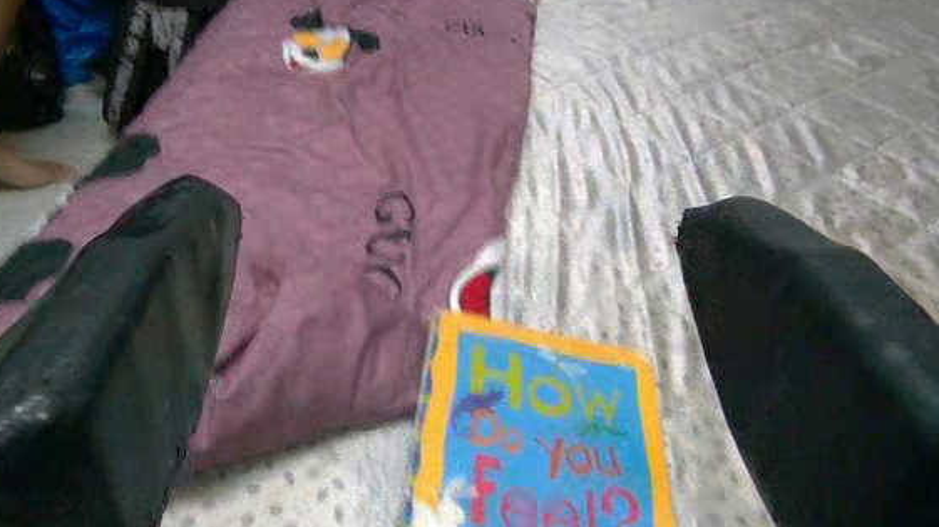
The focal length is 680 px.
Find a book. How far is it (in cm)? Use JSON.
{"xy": [539, 472], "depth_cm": 43.2}
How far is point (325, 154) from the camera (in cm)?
67.6
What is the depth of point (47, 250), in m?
0.55
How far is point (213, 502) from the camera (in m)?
0.41
